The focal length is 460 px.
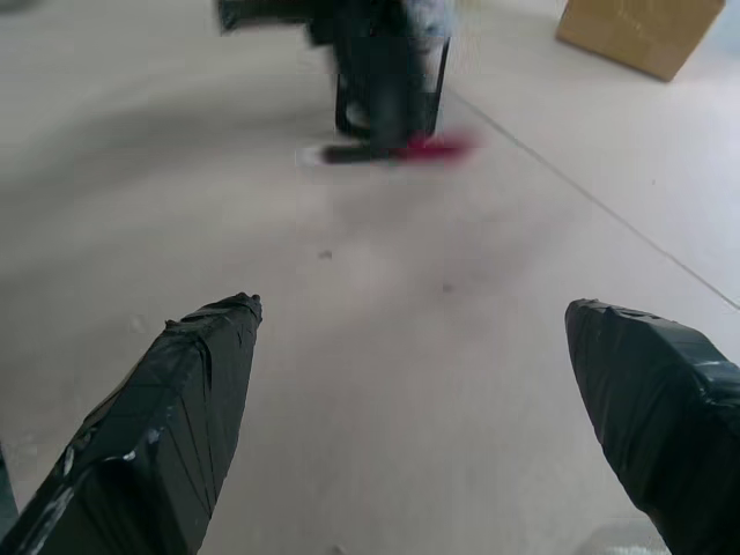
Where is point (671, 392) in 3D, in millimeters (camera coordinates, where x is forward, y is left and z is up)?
(66, -45, -17)

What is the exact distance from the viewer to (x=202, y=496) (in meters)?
0.07

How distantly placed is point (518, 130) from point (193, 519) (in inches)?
14.86

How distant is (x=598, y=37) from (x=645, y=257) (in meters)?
0.30

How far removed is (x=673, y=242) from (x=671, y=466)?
302 millimetres

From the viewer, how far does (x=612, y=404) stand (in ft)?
0.27

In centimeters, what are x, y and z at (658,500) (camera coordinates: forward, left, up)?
(6.9, -4.5, -3.4)

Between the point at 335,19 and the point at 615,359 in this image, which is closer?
the point at 615,359

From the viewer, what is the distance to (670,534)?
6.7 centimetres

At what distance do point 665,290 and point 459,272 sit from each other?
0.13m

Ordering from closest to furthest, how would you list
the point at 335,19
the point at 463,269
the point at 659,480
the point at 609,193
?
1. the point at 659,480
2. the point at 335,19
3. the point at 463,269
4. the point at 609,193

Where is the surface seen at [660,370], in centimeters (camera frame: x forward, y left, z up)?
(6.9, -4.6, -1.4)

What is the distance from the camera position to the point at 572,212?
319mm

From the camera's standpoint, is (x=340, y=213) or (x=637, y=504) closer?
(x=637, y=504)

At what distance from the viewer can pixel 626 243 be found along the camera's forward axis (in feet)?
1.00

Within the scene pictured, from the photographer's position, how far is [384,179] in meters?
0.31

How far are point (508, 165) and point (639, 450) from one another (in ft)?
0.98

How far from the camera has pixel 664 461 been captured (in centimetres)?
6.7

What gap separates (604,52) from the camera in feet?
1.56

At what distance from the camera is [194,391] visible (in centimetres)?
6.7

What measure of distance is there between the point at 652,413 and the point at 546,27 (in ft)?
1.85

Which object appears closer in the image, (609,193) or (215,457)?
(215,457)

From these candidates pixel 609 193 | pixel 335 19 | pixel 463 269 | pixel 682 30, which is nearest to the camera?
pixel 335 19
